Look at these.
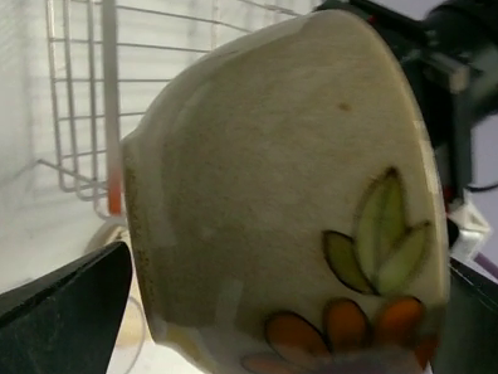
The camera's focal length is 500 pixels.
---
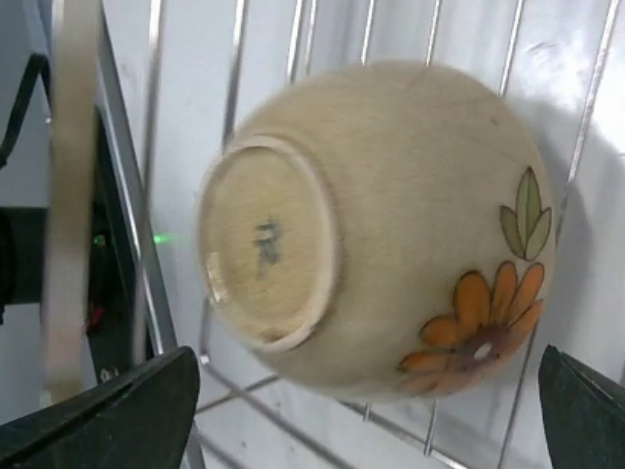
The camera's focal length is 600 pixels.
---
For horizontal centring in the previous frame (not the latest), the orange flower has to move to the left.
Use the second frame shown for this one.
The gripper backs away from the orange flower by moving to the left.
